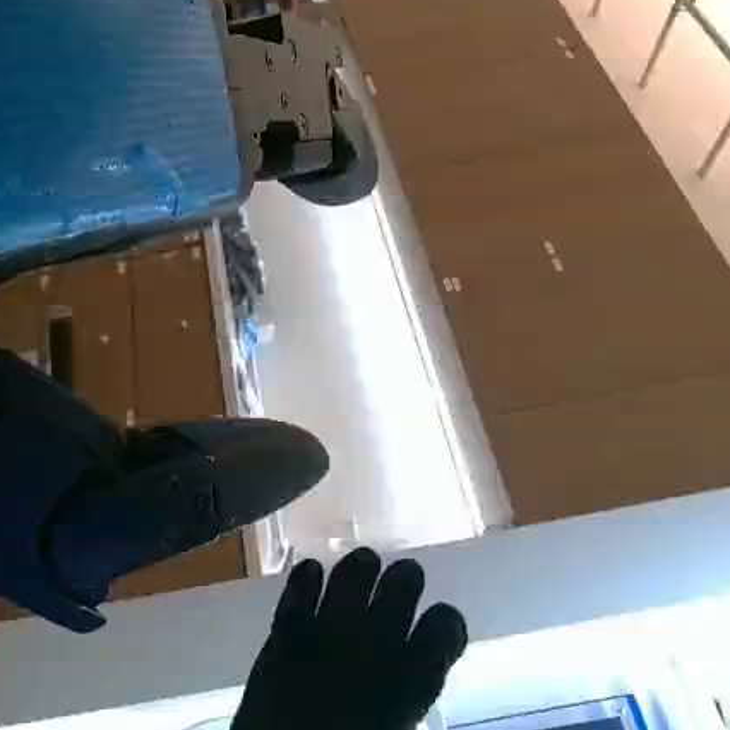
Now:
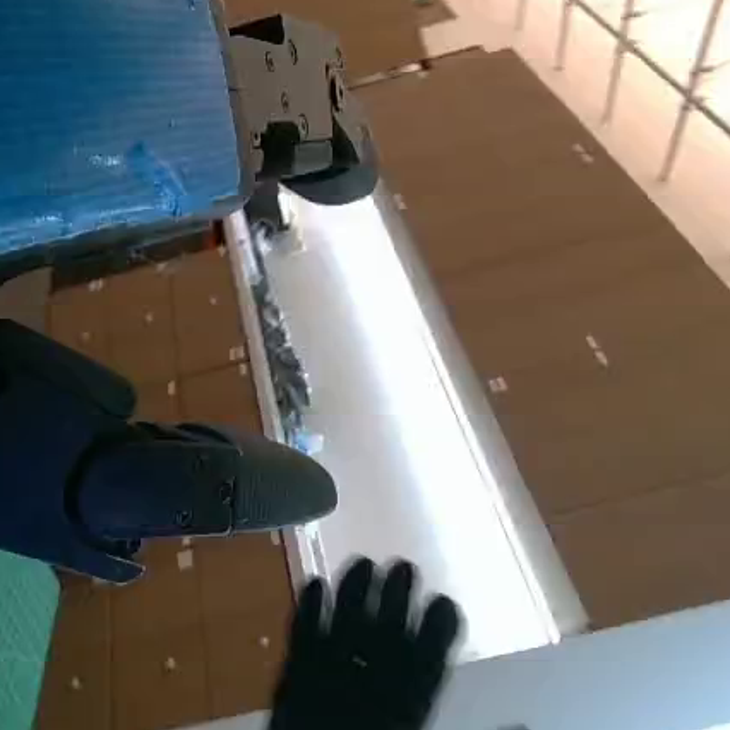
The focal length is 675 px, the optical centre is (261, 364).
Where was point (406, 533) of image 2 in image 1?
[348, 423]
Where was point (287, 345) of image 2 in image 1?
[243, 230]
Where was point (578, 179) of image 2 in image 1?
[558, 76]
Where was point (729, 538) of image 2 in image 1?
[652, 446]
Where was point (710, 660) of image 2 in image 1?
[623, 556]
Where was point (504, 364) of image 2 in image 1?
[461, 265]
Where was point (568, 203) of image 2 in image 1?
[544, 100]
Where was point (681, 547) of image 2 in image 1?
[607, 452]
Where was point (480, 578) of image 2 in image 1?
[415, 471]
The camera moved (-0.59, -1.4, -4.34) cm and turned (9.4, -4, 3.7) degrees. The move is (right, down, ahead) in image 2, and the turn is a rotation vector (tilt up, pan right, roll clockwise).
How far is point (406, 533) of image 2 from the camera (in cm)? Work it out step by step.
Match in image 1: (348, 423)
Lens distortion: small
Without the rotation = (348, 423) rotated by (-9.4, 4, -3.7) degrees = (407, 531)
Parallax in y = 531 − 533 = -2 px, too small to triangulate
Depth ≈ 222.1 cm
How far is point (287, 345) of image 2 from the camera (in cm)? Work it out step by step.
Match in image 1: (243, 230)
Lens distortion: small
Without the rotation = (243, 230) rotated by (-9.4, 4, -3.7) degrees = (285, 342)
Parallax in y = 342 − 345 = -3 px, too small to triangulate
Depth ≈ 273.1 cm
